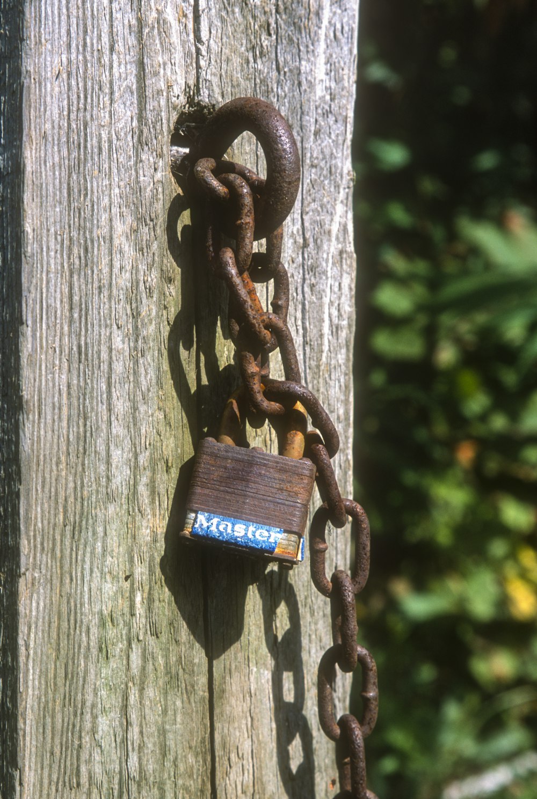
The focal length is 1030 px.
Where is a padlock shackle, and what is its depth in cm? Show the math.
Pixel: (283, 426)
Edges: (221, 416), (305, 435)
Size in pixels = √((305 − 221)² + (435 − 416)²) = 86 px
True size ≈ 3.0 cm
Depth = focal length × true size / size in pixels = 1030 × 3.0 / 86 = 35.9 cm
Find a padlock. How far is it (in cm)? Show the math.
Pixel: (251, 491)
Edges: (241, 389), (251, 555)
Size in pixels = √((251 − 241)² + (555 − 389)²) = 166 px
True size ≈ 5.6 cm
Depth = focal length × true size / size in pixels = 1030 × 5.6 / 166 = 34.7 cm
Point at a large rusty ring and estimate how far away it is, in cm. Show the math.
Pixel: (273, 152)
Edges: (231, 101), (288, 214)
Size in pixels = √((288 − 231)² + (214 − 101)²) = 127 px
True size ≈ 4.3 cm
Depth = focal length × true size / size in pixels = 1030 × 4.3 / 127 = 34.9 cm
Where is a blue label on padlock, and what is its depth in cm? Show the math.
Pixel: (237, 531)
Edges: (194, 522), (279, 540)
Size in pixels = √((279 − 194)² + (540 − 522)²) = 87 px
True size ≈ 2.9 cm
Depth = focal length × true size / size in pixels = 1030 × 2.9 / 87 = 34.3 cm
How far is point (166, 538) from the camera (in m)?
0.365
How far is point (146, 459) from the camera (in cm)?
36.3
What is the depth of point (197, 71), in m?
0.371
